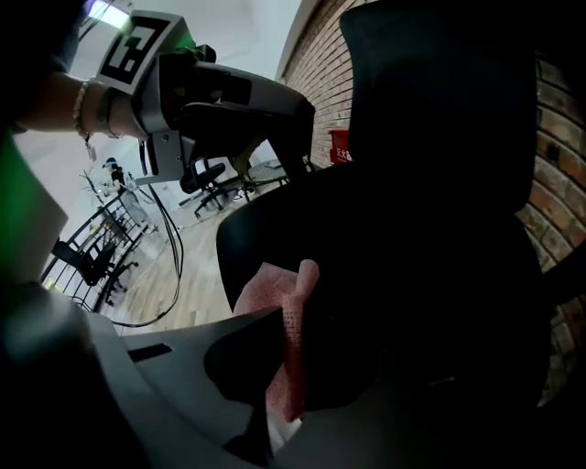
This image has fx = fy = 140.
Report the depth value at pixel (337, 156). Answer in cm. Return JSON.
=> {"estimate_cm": 71.0}
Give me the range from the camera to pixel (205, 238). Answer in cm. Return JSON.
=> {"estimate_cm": 123.0}
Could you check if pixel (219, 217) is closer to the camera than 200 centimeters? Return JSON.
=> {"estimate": true}
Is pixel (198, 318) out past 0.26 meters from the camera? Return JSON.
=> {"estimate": true}
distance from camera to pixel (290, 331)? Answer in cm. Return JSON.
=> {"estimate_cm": 8.6}
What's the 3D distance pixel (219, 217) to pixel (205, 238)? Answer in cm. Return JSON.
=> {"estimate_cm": 34.2}
